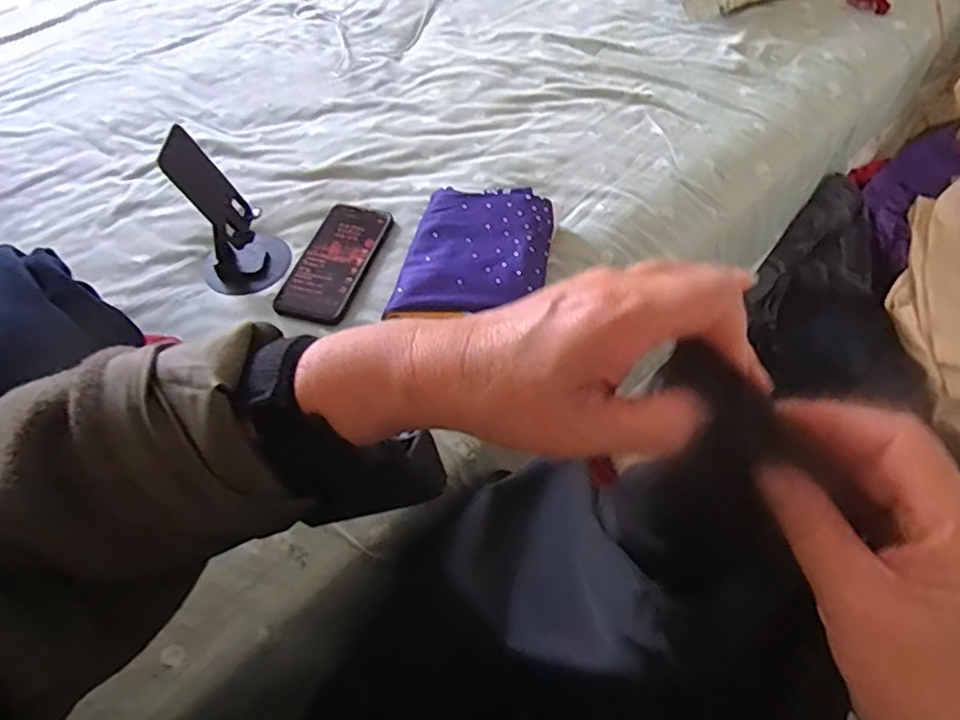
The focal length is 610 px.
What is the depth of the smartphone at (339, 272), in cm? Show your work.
Edge pixels: (363, 208), (303, 320)
True span across the line of sight ≈ 14.1 cm
Apparent span = √((363 - 303)² + (320 - 208)²) = 127 px
Distance from the camera = focal length · true span / apparent span = 610 · 14.1 / 127 = 67.7 cm
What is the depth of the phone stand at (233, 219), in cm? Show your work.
Edge pixels: (159, 152), (276, 283)
True span across the line of sight ≈ 17.8 cm
Apparent span = √((276 - 159)² + (283 - 152)²) = 176 px
Distance from the camera = focal length · true span / apparent span = 610 · 17.8 / 176 = 61.7 cm
